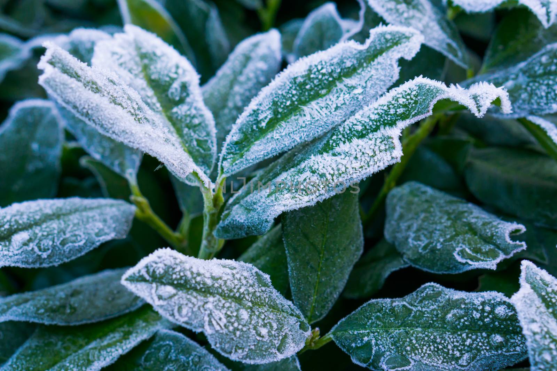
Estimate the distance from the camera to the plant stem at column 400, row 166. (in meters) 0.239 m.
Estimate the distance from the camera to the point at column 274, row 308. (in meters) 0.180 m.
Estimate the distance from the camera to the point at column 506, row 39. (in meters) 0.239 m.
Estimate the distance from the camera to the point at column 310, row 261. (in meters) 0.196 m.
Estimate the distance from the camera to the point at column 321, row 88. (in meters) 0.193 m.
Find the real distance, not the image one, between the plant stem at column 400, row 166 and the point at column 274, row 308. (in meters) 0.083 m.
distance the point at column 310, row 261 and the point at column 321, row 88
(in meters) 0.050 m.
